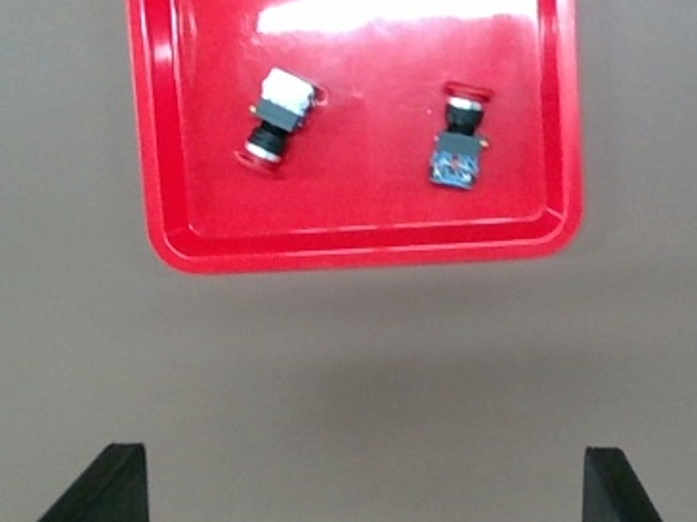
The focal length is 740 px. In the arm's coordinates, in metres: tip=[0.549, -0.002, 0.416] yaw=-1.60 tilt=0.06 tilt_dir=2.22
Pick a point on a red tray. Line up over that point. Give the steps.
Red tray: pixel (371, 192)
Spot straight below the gripper: (425, 195)
Offset right in the picture ≈ -0.042 m
Offset up in the picture ≈ 0.003 m
Picture right, in the arm's axes = (cos(yaw), sin(yaw)) = (cos(-1.60), sin(-1.60)) = (-0.029, -1.000)
Picture up, in the arm's axes = (-sin(yaw), cos(yaw)) = (1.000, -0.029)
Move = offset right × picture right + offset up × picture up = -0.042 × (-0.029, -1.000) + 0.003 × (1.000, -0.029) = (0.004, 0.042) m
Target = tip + move = (0.549, -0.002) + (0.004, 0.042) = (0.553, 0.040) m
Length of the move = √(0.004² + 0.042²) = 0.042 m
Lined up to begin with (within 0.02 m)? 0.042 ≥ 0.02, so no
